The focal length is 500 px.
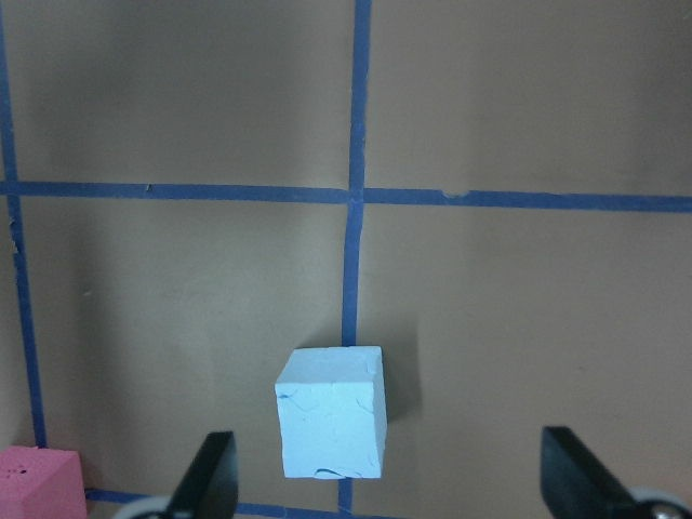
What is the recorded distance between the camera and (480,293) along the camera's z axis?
1.066 feet

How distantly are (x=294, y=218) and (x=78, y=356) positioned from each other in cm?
19.4

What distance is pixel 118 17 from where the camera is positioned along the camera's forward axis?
315 millimetres

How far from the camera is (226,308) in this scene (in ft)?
1.140

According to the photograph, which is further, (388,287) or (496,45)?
(388,287)

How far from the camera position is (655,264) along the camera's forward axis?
30.8cm

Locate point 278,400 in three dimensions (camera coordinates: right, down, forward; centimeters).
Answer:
(-4.1, 8.2, 29.3)

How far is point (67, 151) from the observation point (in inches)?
13.26

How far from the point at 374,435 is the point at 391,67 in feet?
0.714

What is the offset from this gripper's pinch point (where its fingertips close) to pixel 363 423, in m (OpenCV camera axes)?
(-0.003, 0.036, 0.129)

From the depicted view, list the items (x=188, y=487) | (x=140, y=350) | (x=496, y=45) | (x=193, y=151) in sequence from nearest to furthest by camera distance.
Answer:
(x=188, y=487) → (x=496, y=45) → (x=193, y=151) → (x=140, y=350)

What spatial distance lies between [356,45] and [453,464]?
28.5 centimetres

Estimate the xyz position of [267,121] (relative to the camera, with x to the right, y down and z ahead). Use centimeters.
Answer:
(-5.1, -8.7, 31.8)

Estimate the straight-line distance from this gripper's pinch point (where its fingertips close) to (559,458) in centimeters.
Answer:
5.2

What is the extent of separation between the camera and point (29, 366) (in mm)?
375

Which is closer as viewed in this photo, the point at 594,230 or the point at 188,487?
the point at 188,487

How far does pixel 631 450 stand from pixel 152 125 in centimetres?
38.2

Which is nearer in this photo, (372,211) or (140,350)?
(372,211)

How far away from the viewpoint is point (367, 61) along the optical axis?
0.303m

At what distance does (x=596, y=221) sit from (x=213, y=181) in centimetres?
24.2

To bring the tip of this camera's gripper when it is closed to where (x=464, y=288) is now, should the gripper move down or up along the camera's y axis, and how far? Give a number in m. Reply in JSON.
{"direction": "up", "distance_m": 0.039}

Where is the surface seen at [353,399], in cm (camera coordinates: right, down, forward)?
(0.3, 8.0, 28.7)

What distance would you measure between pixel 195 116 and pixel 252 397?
19.6cm

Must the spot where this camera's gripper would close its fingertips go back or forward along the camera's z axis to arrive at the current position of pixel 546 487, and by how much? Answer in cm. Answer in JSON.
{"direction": "back", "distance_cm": 1.8}

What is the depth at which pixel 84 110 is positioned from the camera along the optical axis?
1.082 feet

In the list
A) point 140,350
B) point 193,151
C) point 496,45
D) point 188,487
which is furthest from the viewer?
point 140,350

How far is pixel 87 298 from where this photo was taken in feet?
1.174
